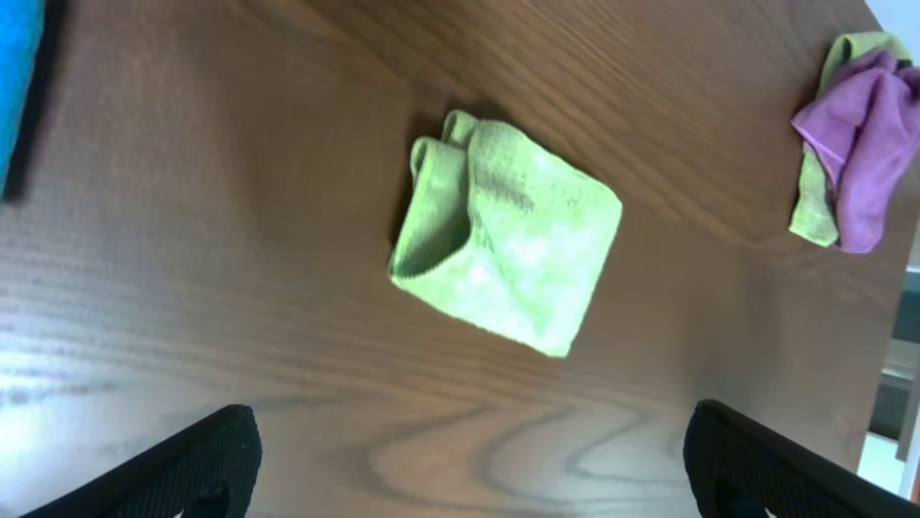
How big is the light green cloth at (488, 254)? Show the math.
Real size ≈ 11.3 cm
Edge pixels: (463, 318), (534, 142)
Size in pixels = √((534 − 463)² + (318 − 142)²) = 190 px
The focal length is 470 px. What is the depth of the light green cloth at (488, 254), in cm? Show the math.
Depth = focal length × real size / size in pixels = 470 × 11.3 / 190 = 28.0 cm
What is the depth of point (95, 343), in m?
0.21
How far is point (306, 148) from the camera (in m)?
0.24
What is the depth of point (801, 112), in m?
0.50
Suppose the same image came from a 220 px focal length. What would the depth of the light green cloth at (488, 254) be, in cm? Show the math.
Depth = focal length × real size / size in pixels = 220 × 11.3 / 190 = 13.1 cm
